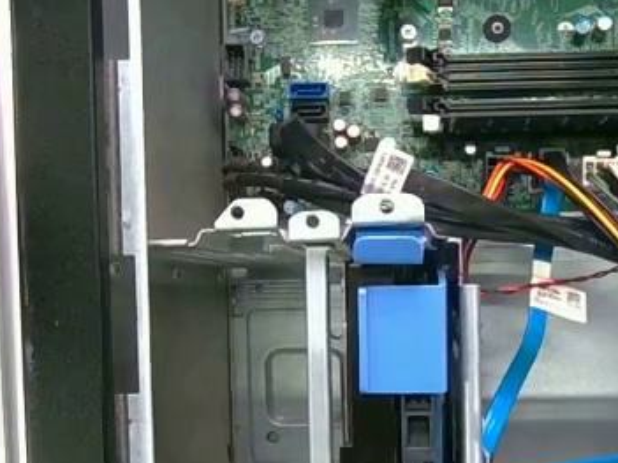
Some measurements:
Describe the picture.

The inside of an open computer case is seen from above, with a green circuit board, black, blue and coloured cables, and a metal bay holding a blue plastic part.

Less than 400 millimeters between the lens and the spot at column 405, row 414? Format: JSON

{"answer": true}

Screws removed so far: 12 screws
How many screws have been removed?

12 screws.

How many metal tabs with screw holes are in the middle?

There are three metal tabs with holes.

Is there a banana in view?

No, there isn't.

